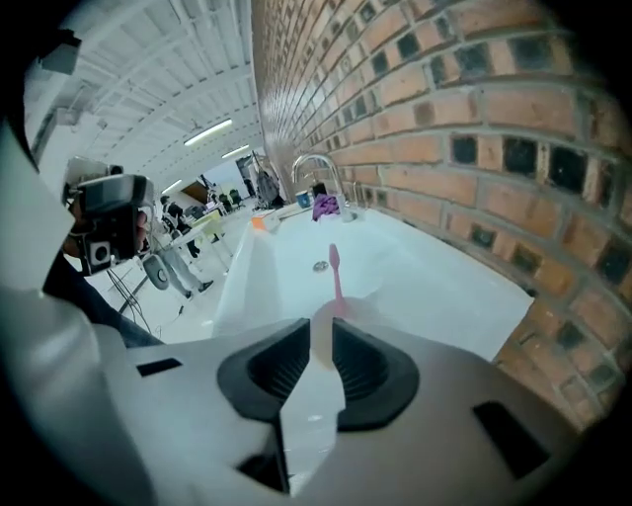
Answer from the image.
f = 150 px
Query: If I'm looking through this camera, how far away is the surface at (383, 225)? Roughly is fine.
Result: 0.40 m.
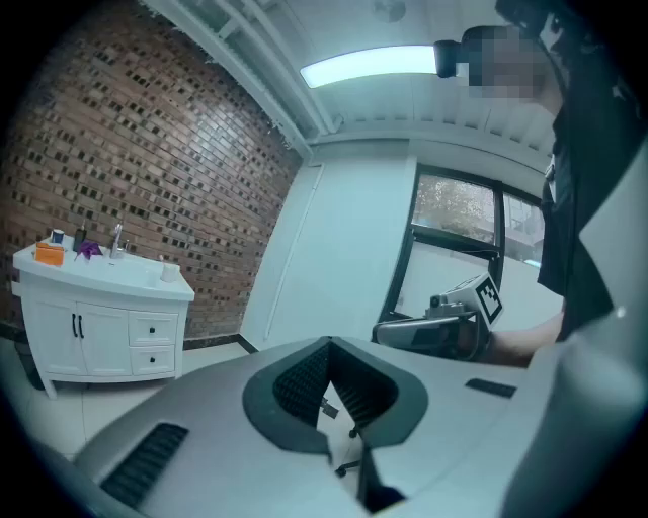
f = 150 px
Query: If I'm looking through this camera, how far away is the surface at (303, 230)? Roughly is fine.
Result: 1.56 m.
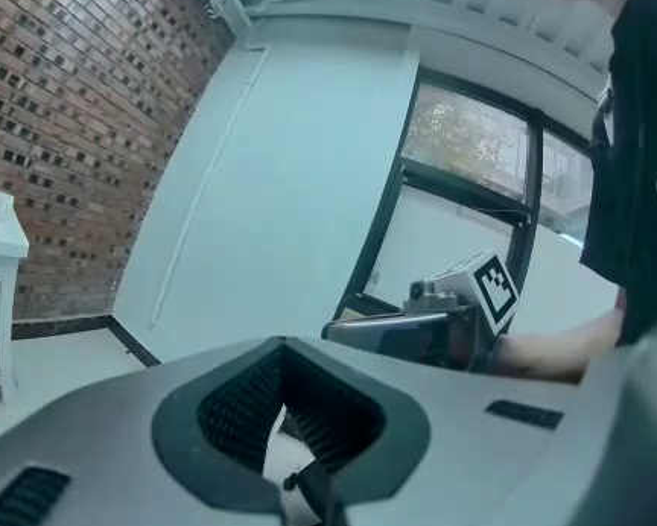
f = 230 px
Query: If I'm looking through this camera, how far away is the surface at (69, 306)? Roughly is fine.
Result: 0.88 m.
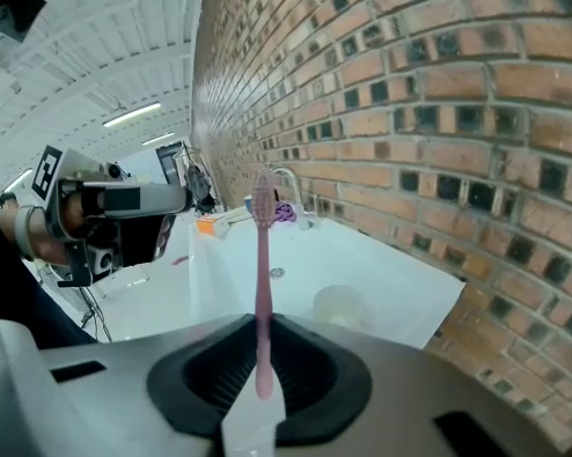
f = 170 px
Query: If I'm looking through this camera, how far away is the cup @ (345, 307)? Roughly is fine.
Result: 0.26 m.
